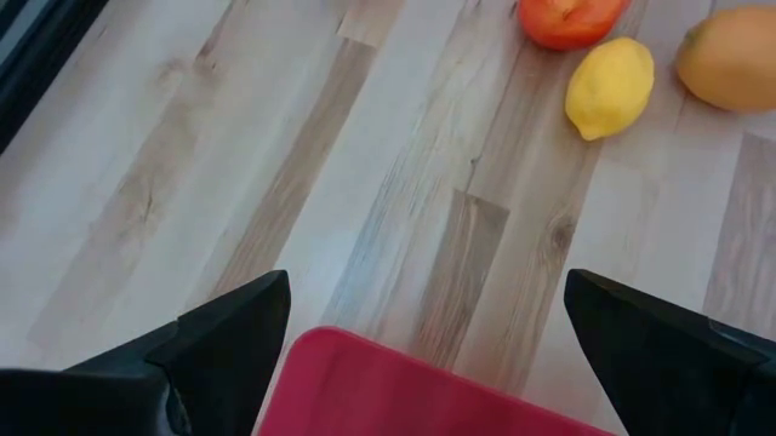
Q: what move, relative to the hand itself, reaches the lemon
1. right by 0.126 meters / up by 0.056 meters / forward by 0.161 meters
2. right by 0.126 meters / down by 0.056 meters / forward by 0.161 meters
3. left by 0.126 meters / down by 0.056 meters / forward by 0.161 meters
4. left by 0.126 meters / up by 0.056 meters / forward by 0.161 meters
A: 1
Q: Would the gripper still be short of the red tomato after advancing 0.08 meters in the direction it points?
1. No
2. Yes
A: 2
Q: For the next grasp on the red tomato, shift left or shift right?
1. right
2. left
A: 1
